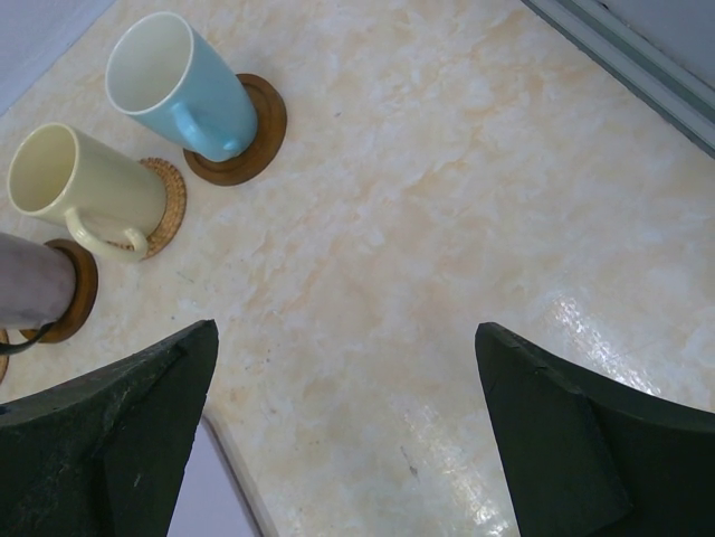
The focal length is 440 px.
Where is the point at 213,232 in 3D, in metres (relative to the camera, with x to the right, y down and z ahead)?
(-0.132, -0.037, 0.403)

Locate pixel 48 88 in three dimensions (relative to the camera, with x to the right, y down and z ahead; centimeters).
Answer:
(-38.1, -22.6, 53.4)

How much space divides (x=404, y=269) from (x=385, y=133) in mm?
117

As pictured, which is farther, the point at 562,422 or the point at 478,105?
the point at 478,105

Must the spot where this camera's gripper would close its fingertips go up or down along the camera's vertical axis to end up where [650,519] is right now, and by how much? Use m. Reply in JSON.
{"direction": "down", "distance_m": 0.018}

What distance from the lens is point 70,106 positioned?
512mm

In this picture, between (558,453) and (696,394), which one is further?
(696,394)

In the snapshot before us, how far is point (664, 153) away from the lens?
28.9 cm

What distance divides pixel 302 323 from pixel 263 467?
11.5cm

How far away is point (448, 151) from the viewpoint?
342 millimetres

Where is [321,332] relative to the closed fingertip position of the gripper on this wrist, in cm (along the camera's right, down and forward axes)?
(-2.5, 2.8, 19.8)

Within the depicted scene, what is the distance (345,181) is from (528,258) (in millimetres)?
158

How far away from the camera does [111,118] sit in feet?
1.587

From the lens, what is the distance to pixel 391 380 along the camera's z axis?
1.051ft

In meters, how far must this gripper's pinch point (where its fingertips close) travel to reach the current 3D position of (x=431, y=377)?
0.180

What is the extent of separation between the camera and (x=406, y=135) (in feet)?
1.170

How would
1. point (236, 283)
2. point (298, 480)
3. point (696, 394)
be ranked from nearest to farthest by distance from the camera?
point (696, 394)
point (298, 480)
point (236, 283)

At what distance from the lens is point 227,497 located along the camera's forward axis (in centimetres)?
34.4

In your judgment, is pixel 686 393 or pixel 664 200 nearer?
pixel 686 393

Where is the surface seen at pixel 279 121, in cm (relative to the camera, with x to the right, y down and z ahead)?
(-7.0, -13.6, 39.4)

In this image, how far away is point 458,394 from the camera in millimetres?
303

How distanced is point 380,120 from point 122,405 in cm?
32.5

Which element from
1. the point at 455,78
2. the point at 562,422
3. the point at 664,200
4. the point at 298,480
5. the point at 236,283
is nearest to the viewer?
the point at 562,422

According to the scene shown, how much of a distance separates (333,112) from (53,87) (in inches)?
15.40

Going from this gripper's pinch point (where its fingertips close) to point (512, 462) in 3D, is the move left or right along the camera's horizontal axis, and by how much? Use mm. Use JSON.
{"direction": "right", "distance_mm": 46}

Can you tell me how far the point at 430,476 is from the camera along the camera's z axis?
29.8 centimetres

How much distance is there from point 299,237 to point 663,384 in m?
0.276
